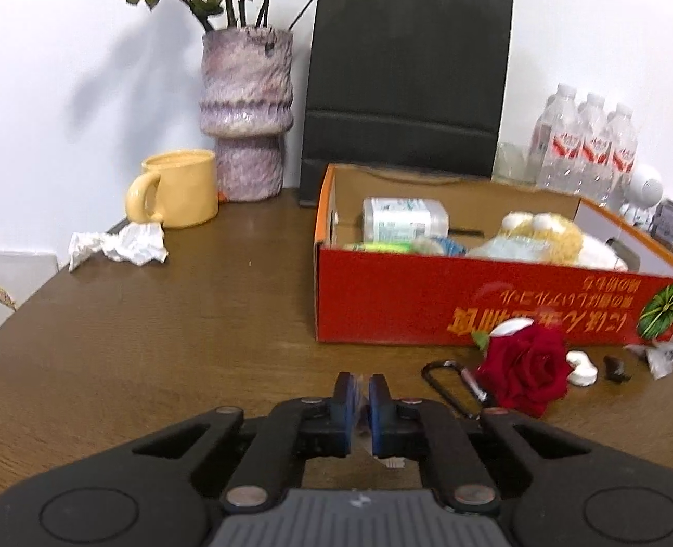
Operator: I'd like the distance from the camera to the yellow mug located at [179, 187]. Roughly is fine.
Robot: 41cm.
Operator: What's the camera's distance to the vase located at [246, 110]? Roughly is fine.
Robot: 46cm.
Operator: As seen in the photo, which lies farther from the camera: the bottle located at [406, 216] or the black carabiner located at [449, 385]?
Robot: The bottle.
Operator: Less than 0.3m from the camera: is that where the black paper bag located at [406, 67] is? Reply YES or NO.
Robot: NO.
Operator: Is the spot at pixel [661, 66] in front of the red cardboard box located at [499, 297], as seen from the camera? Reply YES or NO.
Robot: NO.
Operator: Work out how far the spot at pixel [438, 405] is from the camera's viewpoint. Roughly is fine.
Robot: 10cm.
